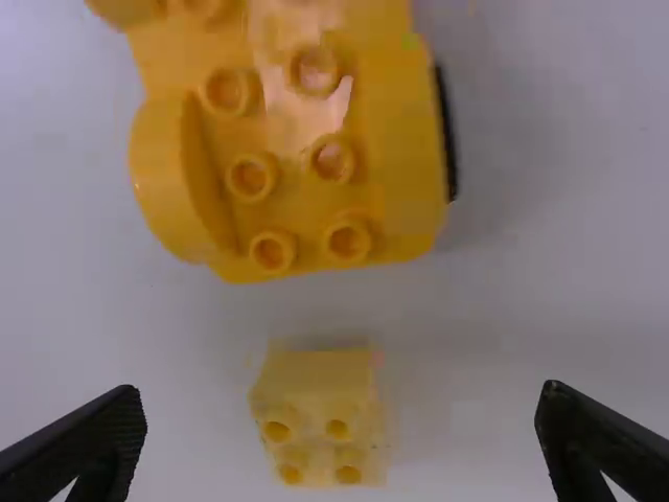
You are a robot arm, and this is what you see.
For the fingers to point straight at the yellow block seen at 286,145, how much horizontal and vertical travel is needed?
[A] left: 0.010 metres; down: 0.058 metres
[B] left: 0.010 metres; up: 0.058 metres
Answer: [B]
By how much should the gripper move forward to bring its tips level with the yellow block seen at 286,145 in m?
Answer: 0.005 metres
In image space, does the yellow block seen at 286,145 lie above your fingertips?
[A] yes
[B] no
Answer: [A]
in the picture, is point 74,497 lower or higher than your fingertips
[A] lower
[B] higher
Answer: [A]
